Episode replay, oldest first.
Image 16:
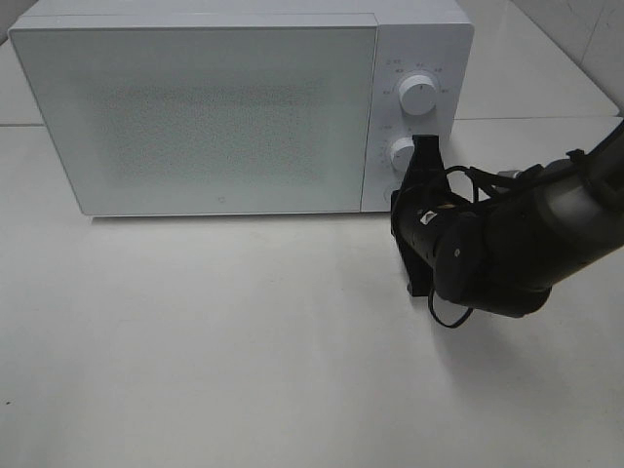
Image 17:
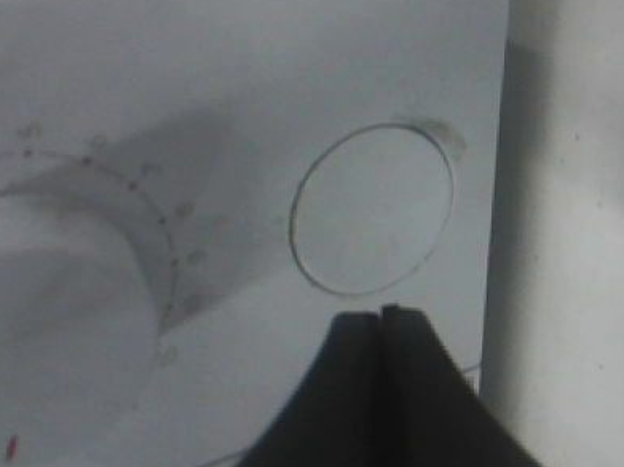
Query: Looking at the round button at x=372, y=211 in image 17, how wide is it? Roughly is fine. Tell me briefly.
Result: Somewhere near 0.04m.
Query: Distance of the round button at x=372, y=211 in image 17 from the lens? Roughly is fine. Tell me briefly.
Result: About 0.15m.
